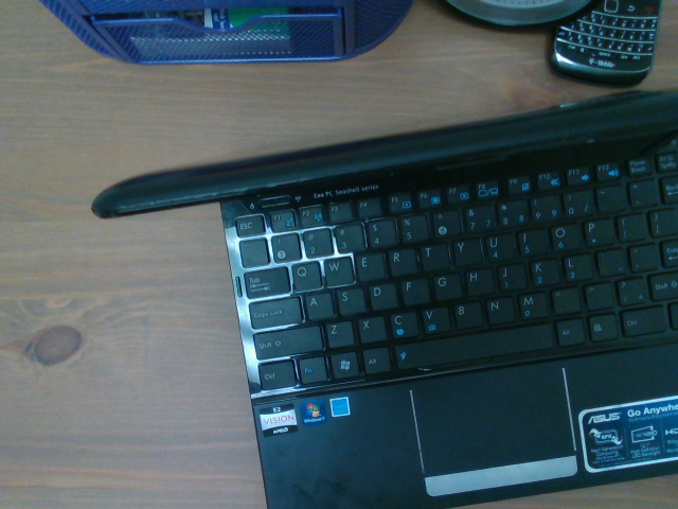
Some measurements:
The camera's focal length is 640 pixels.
Are the camera and point (520, 70) less than 0.2 m apart? Write 1 for yes and 0 for no. Answer: 0
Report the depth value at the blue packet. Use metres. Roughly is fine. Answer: I can't find the blue packet in this picture.
how far is point (524, 292) from point (416, 489) in real life
Use metres. Roughly is fine. Answer: About 0.12 m apart.
Quick one: depth of the keyboard located at (445, 280), in metres? Roughly is fine. Answer: Roughly 0.35 m from the viewpoint.
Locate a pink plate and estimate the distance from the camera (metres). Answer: There isn't a pink plate in this view.
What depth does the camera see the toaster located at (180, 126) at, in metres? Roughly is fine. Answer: I don't see a toaster.
Can you estimate how far the dark phone located at (606, 41) is from point (362, 350), in metres? Roughly is fine. Answer: Straight line: 0.22 m.
